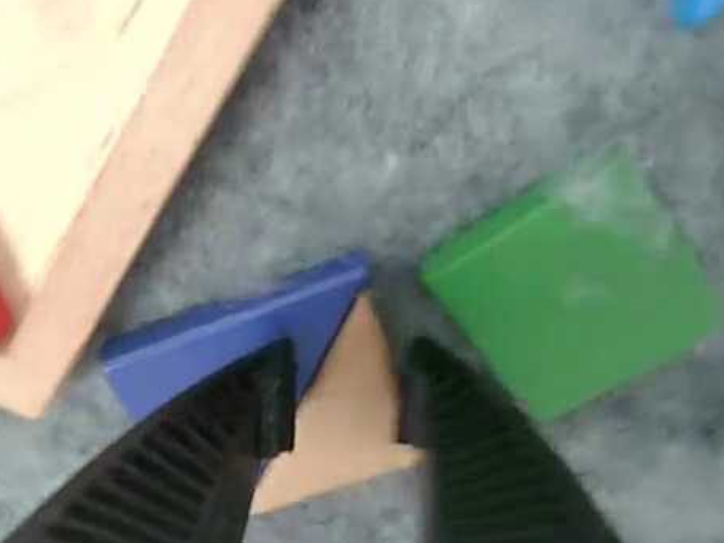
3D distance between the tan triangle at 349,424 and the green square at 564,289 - 4.6 cm.
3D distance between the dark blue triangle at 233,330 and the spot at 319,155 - 3.4 cm.
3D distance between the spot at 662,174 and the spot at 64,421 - 11.2 cm.
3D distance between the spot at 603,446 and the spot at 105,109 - 10.6 cm.
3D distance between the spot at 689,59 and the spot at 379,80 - 4.4 cm.
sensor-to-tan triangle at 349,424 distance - 13.5 cm.
